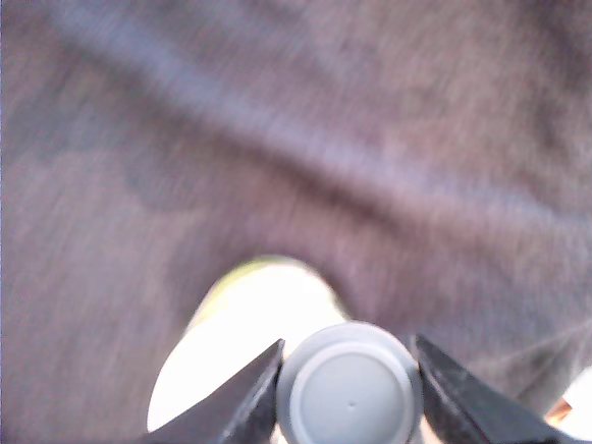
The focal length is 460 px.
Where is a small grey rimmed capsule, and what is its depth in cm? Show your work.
Position in the image: (350, 402)
Edges: (277, 406), (420, 394)
Size in pixels = sqrt((420 - 277)**2 + (406 - 394)**2) = 144 px
Physical size ~ 3.2 cm
Distance from the camera = focal length * physical size / size in pixels = 460 * 3.2 / 144 = 10.2 cm
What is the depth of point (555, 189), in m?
0.242
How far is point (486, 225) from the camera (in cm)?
23.7
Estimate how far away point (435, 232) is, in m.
0.233
